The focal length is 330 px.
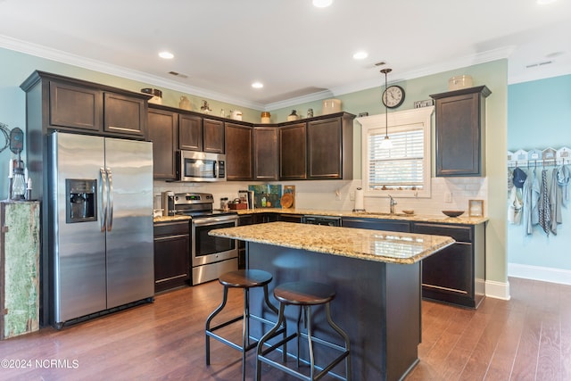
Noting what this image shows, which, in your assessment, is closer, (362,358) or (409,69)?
(362,358)

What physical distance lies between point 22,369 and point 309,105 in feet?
16.0

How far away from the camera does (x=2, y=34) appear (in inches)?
129

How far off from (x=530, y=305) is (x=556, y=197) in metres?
1.68

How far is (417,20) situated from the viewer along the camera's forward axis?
3.05 metres

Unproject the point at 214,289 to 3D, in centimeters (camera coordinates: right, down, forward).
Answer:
(-91, 128, 425)

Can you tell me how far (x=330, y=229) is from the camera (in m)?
2.81

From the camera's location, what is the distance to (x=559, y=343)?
2.72 metres

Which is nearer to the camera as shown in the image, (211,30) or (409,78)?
(211,30)

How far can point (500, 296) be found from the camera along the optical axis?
3840 millimetres

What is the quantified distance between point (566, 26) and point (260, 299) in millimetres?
3872

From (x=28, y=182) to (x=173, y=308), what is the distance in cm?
190

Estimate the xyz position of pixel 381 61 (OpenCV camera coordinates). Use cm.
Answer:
(119, -160, 408)

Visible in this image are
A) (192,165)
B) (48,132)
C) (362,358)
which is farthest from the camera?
(192,165)

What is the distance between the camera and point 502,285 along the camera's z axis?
12.6 ft

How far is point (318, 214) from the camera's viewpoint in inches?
185

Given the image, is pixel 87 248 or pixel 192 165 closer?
pixel 87 248

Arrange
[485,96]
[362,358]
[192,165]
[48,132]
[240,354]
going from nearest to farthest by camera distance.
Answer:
1. [362,358]
2. [240,354]
3. [48,132]
4. [485,96]
5. [192,165]

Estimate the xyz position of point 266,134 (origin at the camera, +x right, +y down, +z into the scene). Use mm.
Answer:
(-331, -969, 5684)

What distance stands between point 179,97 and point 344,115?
2.50 meters

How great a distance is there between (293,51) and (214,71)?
3.99ft

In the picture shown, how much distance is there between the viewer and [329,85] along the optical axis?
16.6 ft

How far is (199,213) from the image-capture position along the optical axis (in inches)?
182
